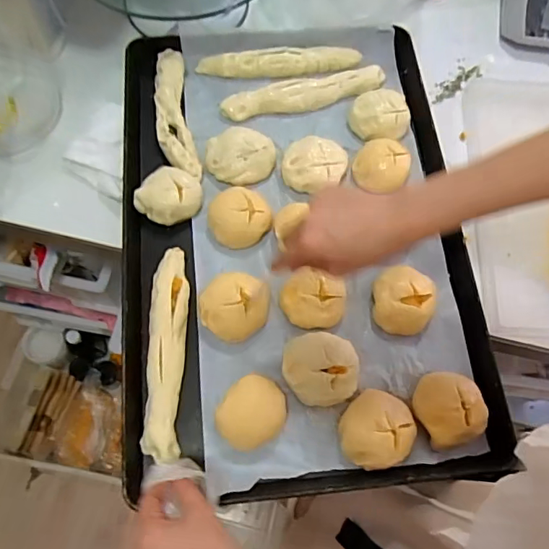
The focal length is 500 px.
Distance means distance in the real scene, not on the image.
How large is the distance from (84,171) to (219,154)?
17.4 centimetres

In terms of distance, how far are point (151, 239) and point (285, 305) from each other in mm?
184

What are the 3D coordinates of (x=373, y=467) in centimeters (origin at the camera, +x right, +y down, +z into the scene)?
(10.0, 19.6, 50.8)

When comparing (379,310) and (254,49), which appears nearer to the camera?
(379,310)

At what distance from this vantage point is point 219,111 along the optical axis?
67.5 centimetres

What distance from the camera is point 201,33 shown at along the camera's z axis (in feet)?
2.299

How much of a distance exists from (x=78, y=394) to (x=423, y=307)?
99.8 cm

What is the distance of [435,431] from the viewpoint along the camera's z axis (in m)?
0.507

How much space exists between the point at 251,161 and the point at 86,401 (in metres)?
0.895

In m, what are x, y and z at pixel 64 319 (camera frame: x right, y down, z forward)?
(-0.450, 0.097, 1.070)

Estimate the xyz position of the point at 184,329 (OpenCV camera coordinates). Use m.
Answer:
(-0.100, 0.061, 0.557)

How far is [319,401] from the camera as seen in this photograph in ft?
1.748

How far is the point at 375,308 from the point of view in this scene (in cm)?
57.2

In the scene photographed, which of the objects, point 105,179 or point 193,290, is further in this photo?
point 105,179

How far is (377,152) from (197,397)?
14.42 inches

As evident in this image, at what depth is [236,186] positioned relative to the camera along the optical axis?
0.632 metres

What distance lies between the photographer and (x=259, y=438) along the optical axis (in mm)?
498

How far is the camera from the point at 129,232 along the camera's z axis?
599 mm

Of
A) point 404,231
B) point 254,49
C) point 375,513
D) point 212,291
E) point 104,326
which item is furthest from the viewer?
point 104,326

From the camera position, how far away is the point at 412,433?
0.511 meters

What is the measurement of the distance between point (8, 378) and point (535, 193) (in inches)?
47.13

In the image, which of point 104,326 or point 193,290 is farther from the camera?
point 104,326

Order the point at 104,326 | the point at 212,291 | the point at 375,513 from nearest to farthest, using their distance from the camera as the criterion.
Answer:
the point at 212,291 < the point at 375,513 < the point at 104,326
